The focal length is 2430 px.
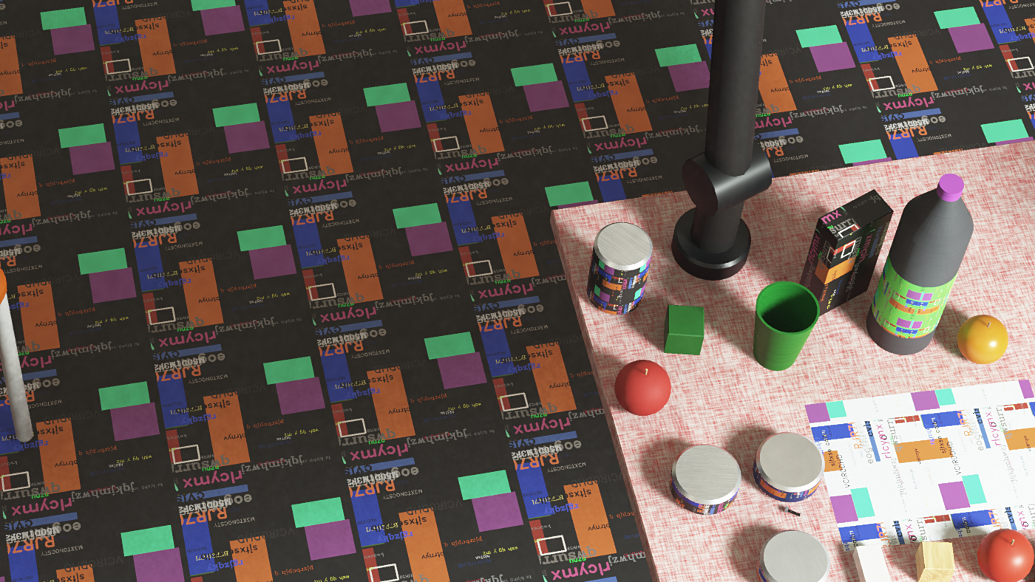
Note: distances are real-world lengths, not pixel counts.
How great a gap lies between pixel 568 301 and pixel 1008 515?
1382 mm

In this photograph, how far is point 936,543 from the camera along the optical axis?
2.922m

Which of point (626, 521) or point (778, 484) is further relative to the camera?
point (626, 521)

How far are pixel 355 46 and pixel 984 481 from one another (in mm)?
1889

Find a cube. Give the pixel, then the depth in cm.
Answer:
[684,329], 305.9 cm

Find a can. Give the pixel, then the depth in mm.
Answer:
[788, 467], 2970 mm

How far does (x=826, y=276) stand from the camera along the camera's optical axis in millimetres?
3054

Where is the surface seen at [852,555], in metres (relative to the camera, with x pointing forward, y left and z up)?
(2.947, -0.407, -0.321)

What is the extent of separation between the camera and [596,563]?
13.006ft

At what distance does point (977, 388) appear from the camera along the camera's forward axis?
121.84 inches

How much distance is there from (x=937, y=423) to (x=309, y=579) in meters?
1.250

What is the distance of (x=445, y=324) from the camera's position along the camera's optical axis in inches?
165.55

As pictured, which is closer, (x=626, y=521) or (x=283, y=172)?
(x=626, y=521)

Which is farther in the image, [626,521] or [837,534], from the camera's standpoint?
[626,521]

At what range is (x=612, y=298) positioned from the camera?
3.084 metres

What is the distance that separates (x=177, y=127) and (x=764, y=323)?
1710 millimetres

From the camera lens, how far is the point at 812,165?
14.612ft

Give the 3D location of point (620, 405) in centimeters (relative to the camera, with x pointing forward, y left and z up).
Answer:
(302.0, -12.8, -14.2)

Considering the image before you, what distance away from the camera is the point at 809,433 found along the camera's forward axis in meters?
3.040
